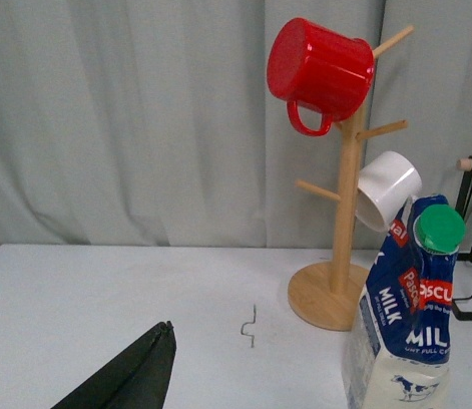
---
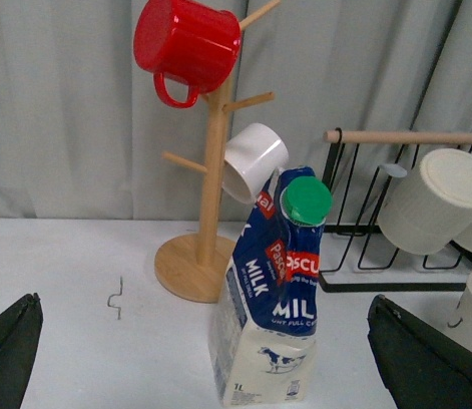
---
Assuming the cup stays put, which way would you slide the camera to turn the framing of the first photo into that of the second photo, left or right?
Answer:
right
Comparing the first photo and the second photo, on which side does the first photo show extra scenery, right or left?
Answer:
left
